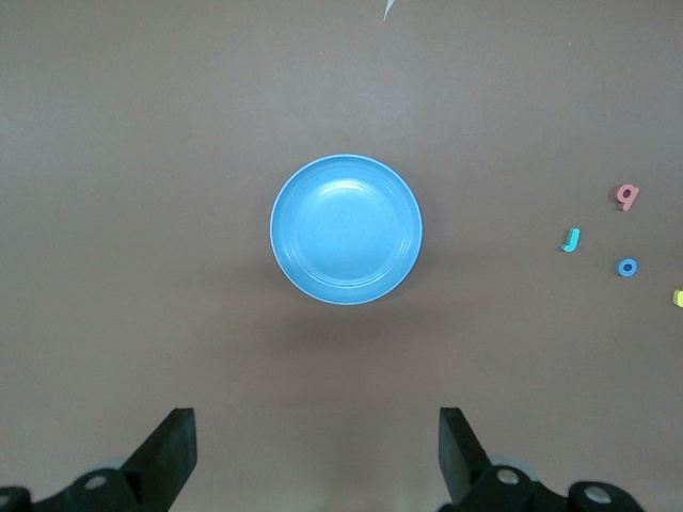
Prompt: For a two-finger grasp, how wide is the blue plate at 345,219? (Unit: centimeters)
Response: roughly 19.7 cm

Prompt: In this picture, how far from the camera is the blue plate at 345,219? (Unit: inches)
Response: roughly 21.7 in

